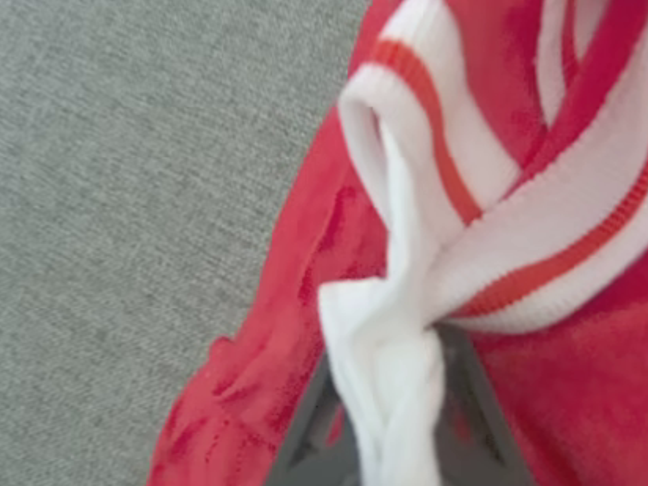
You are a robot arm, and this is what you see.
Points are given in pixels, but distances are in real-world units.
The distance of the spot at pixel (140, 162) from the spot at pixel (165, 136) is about 0.8 cm.
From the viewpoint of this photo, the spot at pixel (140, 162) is 17.1 cm away.
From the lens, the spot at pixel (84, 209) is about 17.3 cm away.
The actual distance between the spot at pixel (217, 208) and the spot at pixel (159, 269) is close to 1.7 cm.
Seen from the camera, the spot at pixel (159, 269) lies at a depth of 16.4 cm.
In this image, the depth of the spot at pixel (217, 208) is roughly 16.2 cm.
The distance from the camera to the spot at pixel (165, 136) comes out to 17.0 cm.
